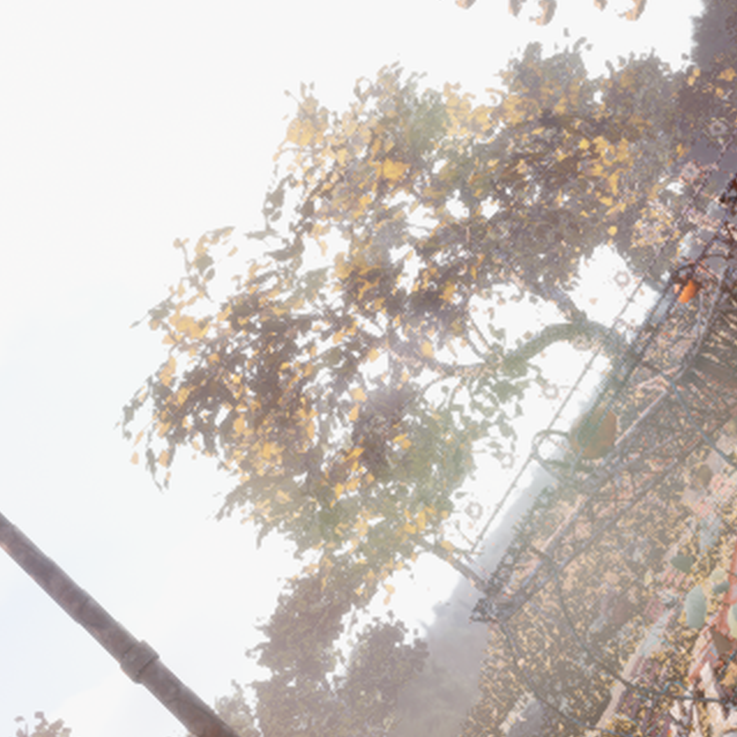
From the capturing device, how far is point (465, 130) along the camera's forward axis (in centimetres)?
7396

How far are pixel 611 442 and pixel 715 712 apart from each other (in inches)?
207

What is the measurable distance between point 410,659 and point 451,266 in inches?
1377

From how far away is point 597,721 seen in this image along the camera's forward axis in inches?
913

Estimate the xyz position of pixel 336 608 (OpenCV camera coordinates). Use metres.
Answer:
(-2.70, 19.17, 61.70)

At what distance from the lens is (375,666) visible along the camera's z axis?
63324 mm

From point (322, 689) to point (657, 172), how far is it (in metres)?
56.7

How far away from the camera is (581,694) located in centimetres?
2693

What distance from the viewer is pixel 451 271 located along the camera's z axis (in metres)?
48.4

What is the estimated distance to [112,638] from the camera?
4689 millimetres

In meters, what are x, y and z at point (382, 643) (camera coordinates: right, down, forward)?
(1.11, 23.26, 65.67)

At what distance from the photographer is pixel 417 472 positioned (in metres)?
60.7

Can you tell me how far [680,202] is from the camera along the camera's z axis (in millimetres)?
67303

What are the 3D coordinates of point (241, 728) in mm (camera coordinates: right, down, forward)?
(-11094, 30852, 66523)

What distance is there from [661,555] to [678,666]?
14.6 m

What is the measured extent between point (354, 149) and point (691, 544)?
41486 millimetres

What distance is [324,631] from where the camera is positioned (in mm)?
60962

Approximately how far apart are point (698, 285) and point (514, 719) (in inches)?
1041
